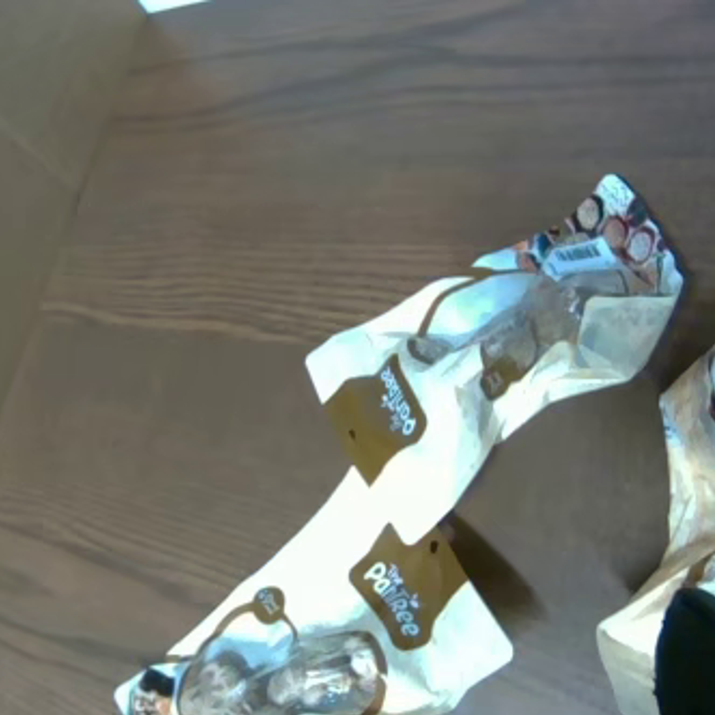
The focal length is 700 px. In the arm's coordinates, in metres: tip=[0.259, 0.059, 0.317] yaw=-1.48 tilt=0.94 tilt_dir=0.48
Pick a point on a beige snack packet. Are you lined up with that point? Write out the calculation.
Beige snack packet: at (524, 332)
Spot straight below the gripper: (541, 667)
Gap right in the picture ≈ 0.018 m (as if seen from straight overhead; perspective puts the point's pixel left of the landing spot)
Gap up in the picture ≈ 0.177 m
Picture right, in the arm's axes = (cos(yaw), sin(yaw)) = (cos(-1.48), sin(-1.48)) = (0.091, -0.996)
Picture up, in the arm's axes = (-sin(yaw), cos(yaw)) = (0.996, 0.091)
Move = gap right × picture right + gap up × picture up = 0.018 × (0.091, -0.996) + 0.177 × (0.996, 0.091) = (0.178, -0.002) m
Target = tip + move = (0.259, 0.059) + (0.178, -0.002) = (0.437, 0.057) m
Length of the move = √(0.178² + (-0.002)²) = 0.178 m
Lined up (within 0.02 m)? 0.178 ≥ 0.02, so no
